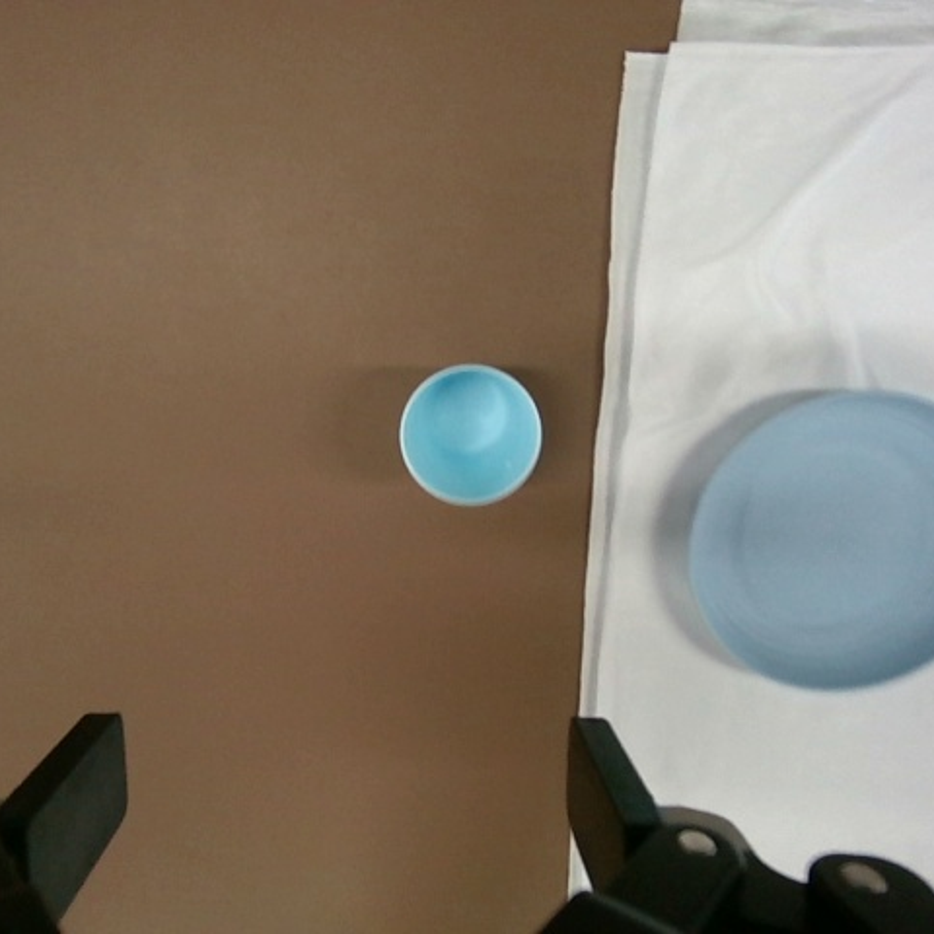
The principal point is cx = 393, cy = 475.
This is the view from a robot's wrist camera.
hey, could you tell me where the blue cup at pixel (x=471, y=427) is compared to the gripper's fingertips? i'd like x, y, z in inches, with the camera's axes being x right, y down, z forward.
(2.4, -3.6, 12.3)

